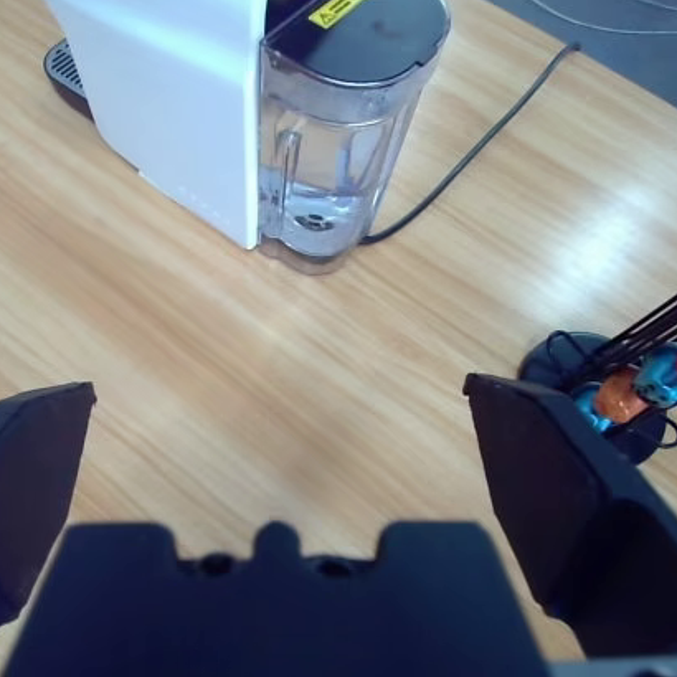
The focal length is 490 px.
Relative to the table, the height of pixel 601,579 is 26.2 cm.
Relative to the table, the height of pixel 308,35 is 16.7 cm.
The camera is 34.0 cm above the table.
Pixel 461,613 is 28.8 cm above the table.
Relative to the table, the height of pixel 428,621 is 28.8 cm.
